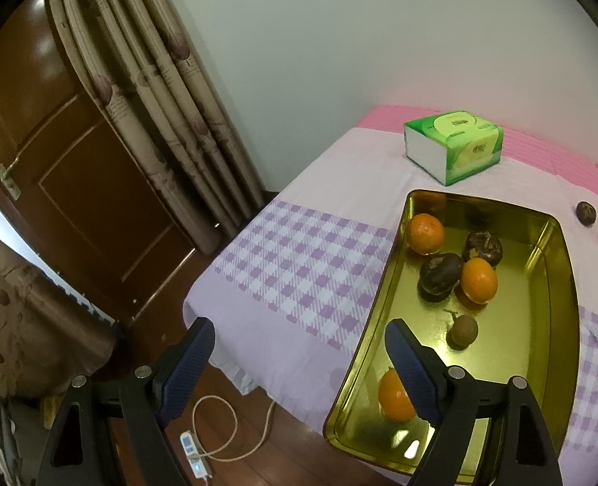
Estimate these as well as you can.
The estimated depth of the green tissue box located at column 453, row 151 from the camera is 10 in.
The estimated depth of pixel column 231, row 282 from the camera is 11 in.
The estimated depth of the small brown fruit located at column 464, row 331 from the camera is 6 in.
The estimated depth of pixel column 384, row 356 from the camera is 7 in.
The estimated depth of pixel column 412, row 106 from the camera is 19 in.
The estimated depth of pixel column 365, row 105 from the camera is 22 in.
